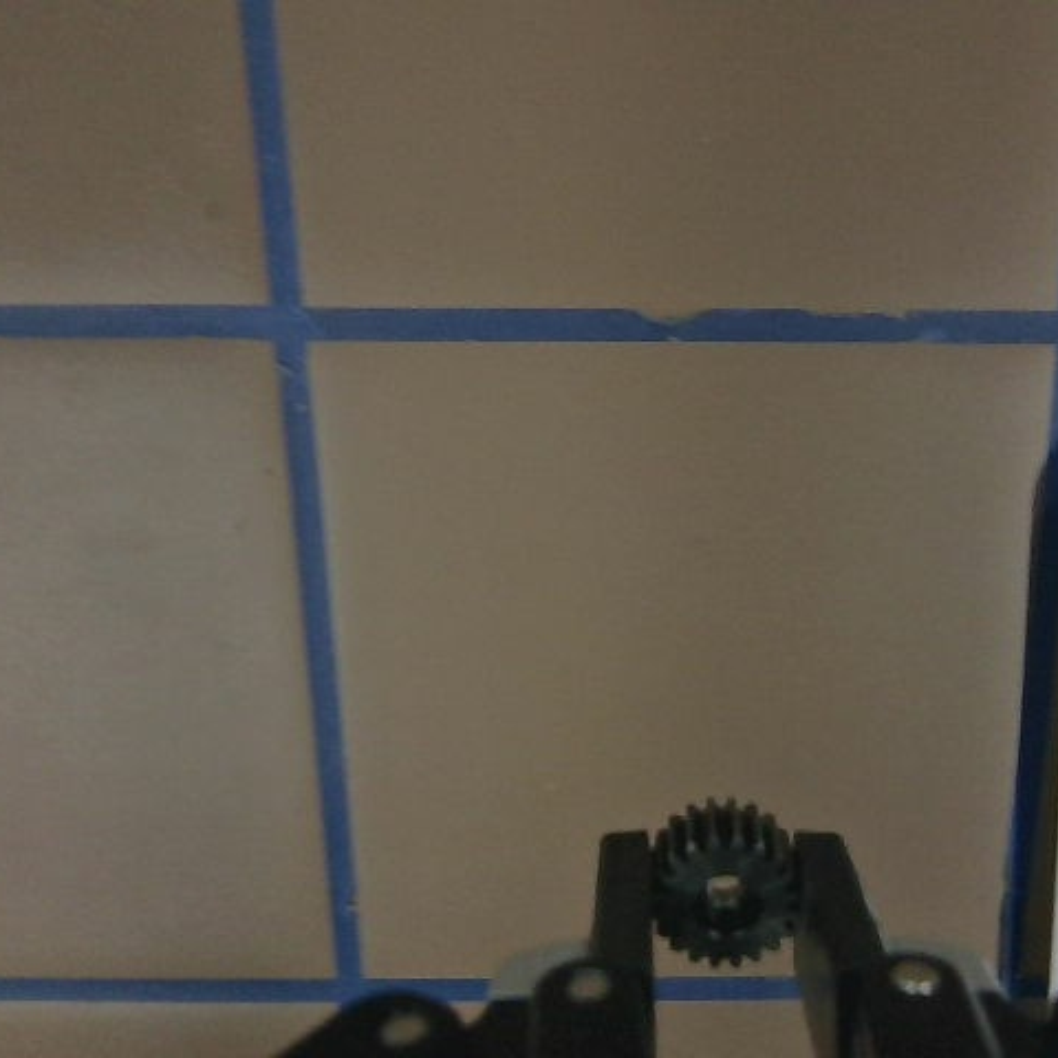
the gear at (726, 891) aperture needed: 1.9 cm
